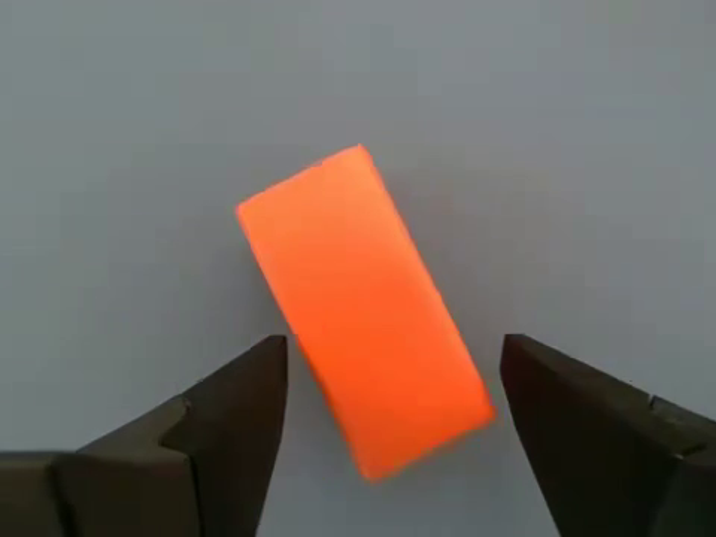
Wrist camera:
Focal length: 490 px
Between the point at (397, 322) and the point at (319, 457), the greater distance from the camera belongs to the point at (319, 457).
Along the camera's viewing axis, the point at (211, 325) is 13cm out.
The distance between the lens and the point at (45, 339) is 13cm.
